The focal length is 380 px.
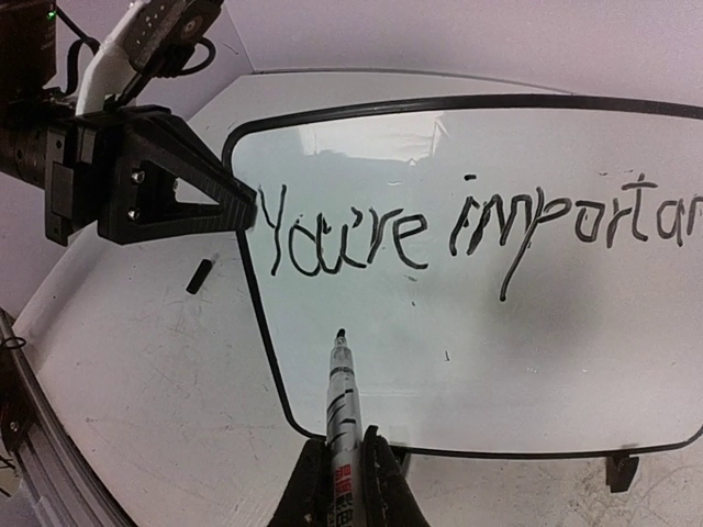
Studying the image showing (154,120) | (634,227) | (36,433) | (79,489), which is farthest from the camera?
(36,433)

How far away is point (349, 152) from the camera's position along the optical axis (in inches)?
6.86

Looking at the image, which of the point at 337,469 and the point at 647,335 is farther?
the point at 647,335

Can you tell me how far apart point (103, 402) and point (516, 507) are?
409 millimetres

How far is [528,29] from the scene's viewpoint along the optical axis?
443mm

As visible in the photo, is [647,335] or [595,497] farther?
[595,497]

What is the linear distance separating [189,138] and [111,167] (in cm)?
4.8

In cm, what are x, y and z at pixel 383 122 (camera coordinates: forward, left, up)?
(16.3, -1.8, 6.5)

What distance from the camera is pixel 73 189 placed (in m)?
0.15

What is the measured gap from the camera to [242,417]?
30.0cm

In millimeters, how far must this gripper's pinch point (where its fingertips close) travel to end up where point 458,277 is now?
111

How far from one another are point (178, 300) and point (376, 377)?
280mm

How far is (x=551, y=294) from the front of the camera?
0.543ft

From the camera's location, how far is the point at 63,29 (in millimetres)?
435

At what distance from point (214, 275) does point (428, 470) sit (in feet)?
0.99

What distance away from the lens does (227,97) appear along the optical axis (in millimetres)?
731

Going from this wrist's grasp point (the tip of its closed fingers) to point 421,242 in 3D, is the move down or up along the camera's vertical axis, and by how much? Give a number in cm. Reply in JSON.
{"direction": "up", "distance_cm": 6.3}

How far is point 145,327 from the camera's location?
0.39 meters

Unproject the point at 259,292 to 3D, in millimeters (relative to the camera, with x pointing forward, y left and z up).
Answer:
(220, 50, -16)

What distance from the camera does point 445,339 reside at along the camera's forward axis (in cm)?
19.4

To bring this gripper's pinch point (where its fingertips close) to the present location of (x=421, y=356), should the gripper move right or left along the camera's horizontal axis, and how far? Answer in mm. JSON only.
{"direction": "right", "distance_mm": 40}

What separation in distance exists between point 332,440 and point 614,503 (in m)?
0.24

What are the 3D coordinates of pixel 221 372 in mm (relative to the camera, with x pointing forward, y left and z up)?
(333, 115, -100)

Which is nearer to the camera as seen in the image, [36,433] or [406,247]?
[406,247]

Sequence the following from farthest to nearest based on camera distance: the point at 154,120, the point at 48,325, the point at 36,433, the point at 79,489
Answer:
1. the point at 48,325
2. the point at 36,433
3. the point at 79,489
4. the point at 154,120

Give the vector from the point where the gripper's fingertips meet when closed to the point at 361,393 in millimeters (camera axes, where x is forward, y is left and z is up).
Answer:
(132, -9, -28)

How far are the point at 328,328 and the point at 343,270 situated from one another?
1.51 inches
